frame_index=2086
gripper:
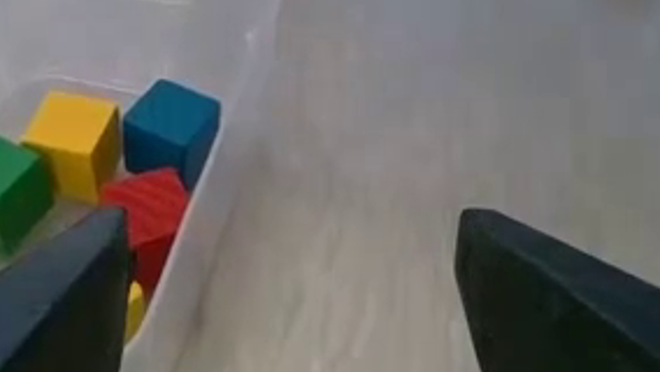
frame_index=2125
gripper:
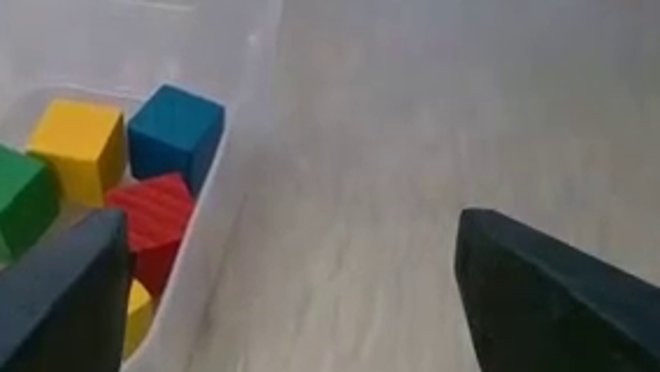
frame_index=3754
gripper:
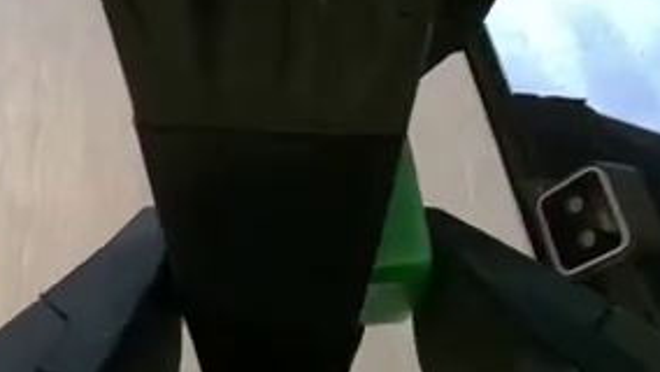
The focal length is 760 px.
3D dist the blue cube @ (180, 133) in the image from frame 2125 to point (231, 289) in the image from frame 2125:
6.2 cm
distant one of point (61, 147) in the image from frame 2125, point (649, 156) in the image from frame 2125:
Point (649, 156) in the image from frame 2125
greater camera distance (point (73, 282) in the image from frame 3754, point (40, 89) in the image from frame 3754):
Point (40, 89) in the image from frame 3754
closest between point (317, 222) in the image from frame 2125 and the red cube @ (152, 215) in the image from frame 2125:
The red cube @ (152, 215) in the image from frame 2125
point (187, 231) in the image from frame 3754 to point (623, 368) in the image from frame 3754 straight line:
4.1 cm
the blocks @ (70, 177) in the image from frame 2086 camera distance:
28.1 cm
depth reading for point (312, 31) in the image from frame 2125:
39.5 cm
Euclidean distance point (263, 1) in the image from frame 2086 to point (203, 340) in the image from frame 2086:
13.4 cm
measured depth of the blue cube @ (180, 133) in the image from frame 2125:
28.8 cm
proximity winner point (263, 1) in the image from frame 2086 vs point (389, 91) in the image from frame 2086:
Point (263, 1) in the image from frame 2086
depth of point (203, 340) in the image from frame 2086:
26.8 cm
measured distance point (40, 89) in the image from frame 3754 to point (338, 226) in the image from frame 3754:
28.7 cm
